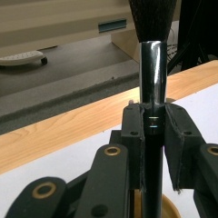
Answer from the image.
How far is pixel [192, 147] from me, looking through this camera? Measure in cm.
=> The distance from the camera to pixel [192, 147] is 7.0 cm.
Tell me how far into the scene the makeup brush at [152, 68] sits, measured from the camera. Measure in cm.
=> From where the picture was taken, the makeup brush at [152, 68] is about 8.1 cm away.
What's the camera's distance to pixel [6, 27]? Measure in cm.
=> From the viewpoint of this photo, pixel [6, 27] is 111.3 cm away.
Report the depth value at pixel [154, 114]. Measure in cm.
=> The distance from the camera to pixel [154, 114] is 8.7 cm.
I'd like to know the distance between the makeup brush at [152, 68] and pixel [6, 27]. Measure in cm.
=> Between the makeup brush at [152, 68] and pixel [6, 27], the distance is 124.6 cm.
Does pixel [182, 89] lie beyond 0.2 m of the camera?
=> Yes.
